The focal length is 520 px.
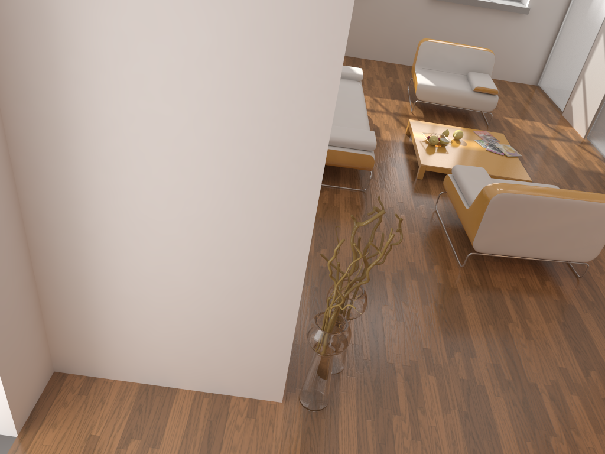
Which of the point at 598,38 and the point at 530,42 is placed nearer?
the point at 598,38

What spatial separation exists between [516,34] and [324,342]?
21.3 feet

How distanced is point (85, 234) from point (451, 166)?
3.44m

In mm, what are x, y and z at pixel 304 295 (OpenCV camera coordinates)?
(13, 422, 3243)

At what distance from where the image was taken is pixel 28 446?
2232 mm

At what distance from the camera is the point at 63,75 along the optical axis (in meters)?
1.70

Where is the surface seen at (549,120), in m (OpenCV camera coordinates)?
(3.02, -1.30, 6.42)

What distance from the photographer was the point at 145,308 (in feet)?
7.45

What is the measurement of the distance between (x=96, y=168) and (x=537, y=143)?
5.18 metres

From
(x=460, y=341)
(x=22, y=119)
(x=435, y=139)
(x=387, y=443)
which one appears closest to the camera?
(x=22, y=119)

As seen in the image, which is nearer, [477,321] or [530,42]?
[477,321]

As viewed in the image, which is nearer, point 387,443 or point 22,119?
point 22,119

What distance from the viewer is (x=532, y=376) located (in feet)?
9.66

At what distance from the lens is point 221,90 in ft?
5.57

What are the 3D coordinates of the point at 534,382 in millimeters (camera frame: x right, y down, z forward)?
(1292, 865, 2912)

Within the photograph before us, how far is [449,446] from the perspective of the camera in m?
2.51

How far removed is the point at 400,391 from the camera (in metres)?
2.74

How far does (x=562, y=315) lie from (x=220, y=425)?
7.63ft

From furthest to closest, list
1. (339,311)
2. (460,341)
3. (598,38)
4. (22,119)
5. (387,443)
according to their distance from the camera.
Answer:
(598,38) → (460,341) → (387,443) → (339,311) → (22,119)

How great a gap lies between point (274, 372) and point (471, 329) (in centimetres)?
137

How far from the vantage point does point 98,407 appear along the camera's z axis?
7.95ft

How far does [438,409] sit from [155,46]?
2158 millimetres

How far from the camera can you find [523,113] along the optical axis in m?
6.50
